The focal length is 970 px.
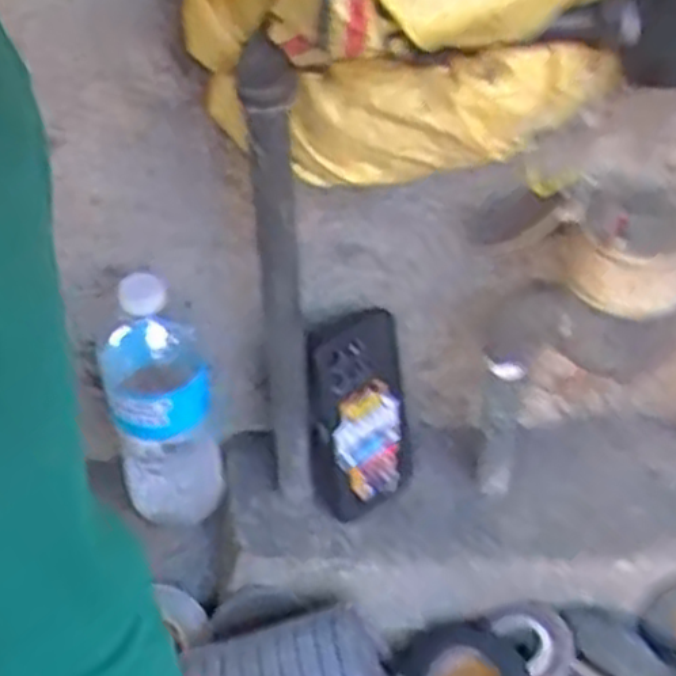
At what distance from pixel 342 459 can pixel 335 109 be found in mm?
296

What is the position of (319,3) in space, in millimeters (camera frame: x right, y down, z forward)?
(-9, -165, 475)

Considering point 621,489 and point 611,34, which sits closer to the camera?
point 611,34

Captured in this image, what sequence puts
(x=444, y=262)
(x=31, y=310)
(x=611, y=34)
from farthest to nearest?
(x=444, y=262) > (x=611, y=34) > (x=31, y=310)

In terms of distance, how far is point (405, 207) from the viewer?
73.1 centimetres

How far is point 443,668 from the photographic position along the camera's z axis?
77.2 cm

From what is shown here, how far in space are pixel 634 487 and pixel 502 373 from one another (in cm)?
18.9

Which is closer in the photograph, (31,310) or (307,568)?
(31,310)

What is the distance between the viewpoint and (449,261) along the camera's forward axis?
767mm

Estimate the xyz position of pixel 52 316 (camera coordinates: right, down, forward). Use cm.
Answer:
(-8.8, -0.6, 29.1)

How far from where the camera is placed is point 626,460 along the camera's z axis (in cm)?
84.2

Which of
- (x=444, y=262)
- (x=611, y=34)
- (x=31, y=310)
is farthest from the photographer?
(x=444, y=262)

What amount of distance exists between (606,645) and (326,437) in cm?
26.8

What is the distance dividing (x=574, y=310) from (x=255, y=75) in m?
0.284

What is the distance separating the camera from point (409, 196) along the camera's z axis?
2.379 feet

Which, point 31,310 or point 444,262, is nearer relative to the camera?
point 31,310

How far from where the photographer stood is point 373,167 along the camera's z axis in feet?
1.932

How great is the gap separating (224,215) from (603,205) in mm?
272

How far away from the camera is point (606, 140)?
72.2cm

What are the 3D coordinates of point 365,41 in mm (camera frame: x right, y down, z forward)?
(14, -146, 477)

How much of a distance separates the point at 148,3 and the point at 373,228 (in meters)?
0.244

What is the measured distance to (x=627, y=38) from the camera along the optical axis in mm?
555

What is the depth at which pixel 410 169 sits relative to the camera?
22.97 inches
